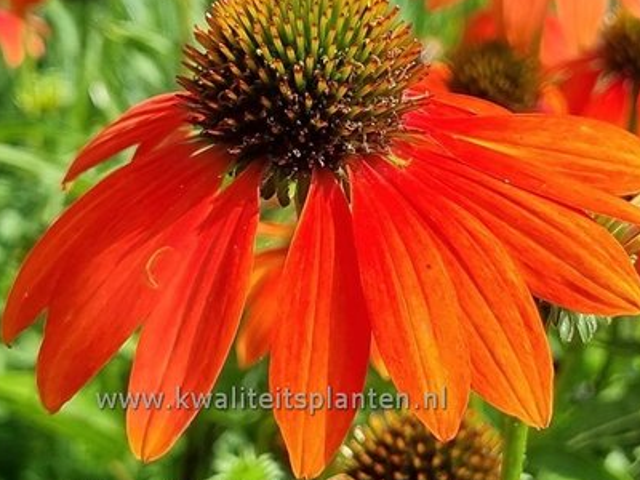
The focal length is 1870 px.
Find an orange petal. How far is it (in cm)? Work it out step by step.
Pixel: (320, 332)
Opposite edges: (311, 476), (327, 175)
Apparent span = sqrt((327 - 311)^2 + (476 - 175)^2) = 301 px
True span: about 3.9 cm
Depth = focal length * true span / apparent span = 1870 * 3.9 / 301 = 24.2 cm
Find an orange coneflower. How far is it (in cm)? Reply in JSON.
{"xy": [357, 240], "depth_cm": 24.5}
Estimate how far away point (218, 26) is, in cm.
26.9
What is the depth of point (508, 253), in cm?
24.4
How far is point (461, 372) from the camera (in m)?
0.24
